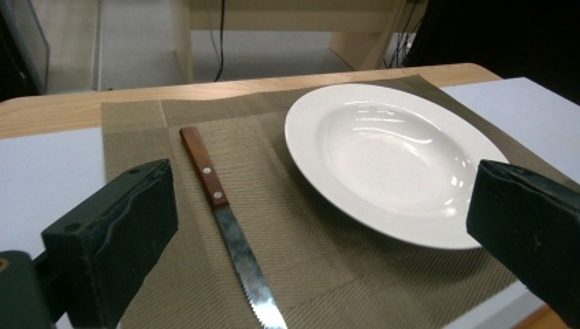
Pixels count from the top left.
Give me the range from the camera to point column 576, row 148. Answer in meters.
0.392

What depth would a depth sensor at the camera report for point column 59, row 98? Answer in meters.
0.328

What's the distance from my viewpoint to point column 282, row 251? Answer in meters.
0.215

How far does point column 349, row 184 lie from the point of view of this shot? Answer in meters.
0.261

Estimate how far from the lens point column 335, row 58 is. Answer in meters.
2.219

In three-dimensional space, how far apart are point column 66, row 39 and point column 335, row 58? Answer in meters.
1.757

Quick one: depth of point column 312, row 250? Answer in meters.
0.220

